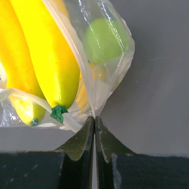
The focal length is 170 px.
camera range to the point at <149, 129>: 27 cm
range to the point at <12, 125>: 37 cm
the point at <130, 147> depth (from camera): 28 cm
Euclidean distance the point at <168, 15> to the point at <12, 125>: 38 cm
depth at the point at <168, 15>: 29 cm
